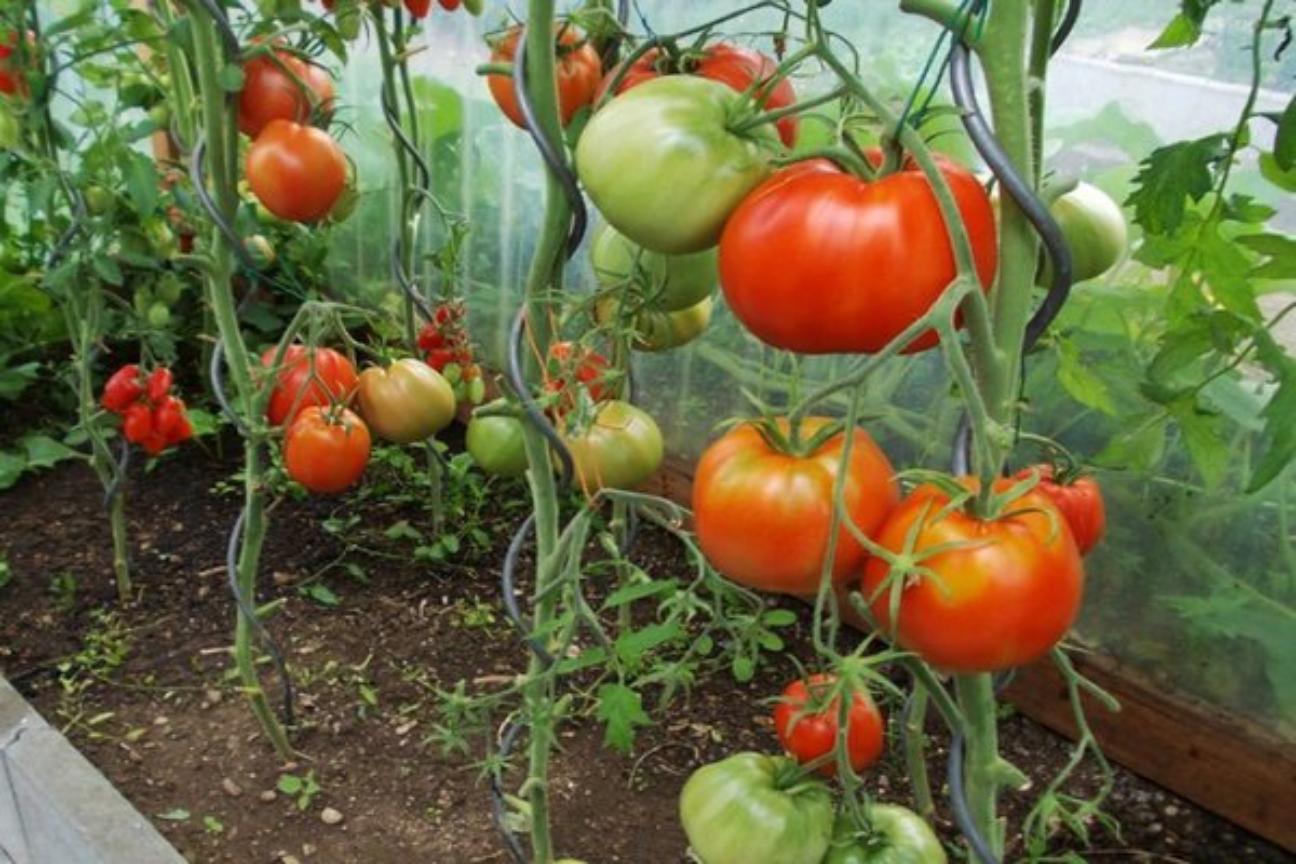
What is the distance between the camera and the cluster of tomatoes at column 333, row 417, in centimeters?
Estimated at 155.1 centimeters.
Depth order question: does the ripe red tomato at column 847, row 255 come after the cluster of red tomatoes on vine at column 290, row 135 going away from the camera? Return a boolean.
False
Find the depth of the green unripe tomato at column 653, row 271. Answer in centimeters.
Looks like 111.9 centimeters.
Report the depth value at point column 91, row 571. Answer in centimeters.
I'd estimate 180.6 centimeters.
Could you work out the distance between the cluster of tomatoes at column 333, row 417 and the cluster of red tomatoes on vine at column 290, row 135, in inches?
Just about 10.1 inches.
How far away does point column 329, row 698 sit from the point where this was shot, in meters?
Somewhere near 1.623 meters.
